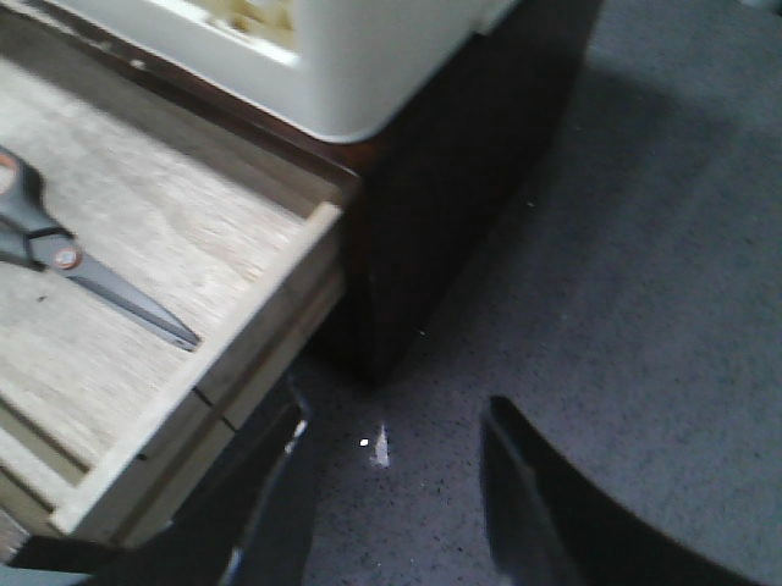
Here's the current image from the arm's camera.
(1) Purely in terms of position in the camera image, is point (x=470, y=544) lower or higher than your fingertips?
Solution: lower
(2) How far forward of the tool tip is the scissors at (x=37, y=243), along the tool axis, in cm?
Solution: roughly 17.4cm
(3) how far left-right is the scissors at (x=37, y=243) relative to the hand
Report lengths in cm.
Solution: 16.6cm to the left
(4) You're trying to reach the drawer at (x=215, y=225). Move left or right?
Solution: left
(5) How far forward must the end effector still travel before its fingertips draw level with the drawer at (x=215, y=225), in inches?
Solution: roughly 7.3in
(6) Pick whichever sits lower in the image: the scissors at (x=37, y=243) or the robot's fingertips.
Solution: the robot's fingertips
